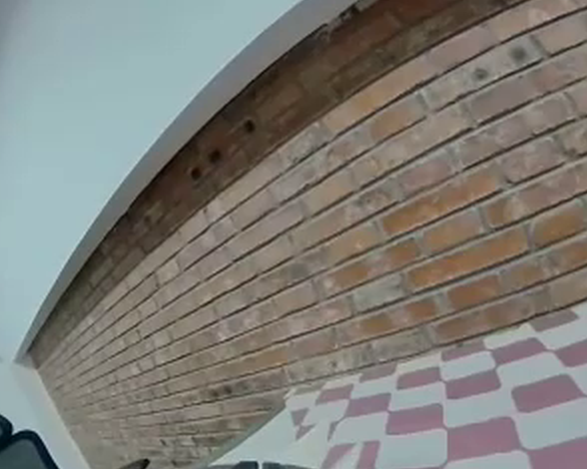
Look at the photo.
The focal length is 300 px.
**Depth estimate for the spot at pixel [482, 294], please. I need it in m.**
0.53 meters

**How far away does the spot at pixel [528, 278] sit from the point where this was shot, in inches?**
19 inches

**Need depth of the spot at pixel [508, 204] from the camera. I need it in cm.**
50 centimeters

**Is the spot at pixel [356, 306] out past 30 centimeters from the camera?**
Yes

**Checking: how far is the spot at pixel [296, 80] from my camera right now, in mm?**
652 millimeters

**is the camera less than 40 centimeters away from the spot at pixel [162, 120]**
No

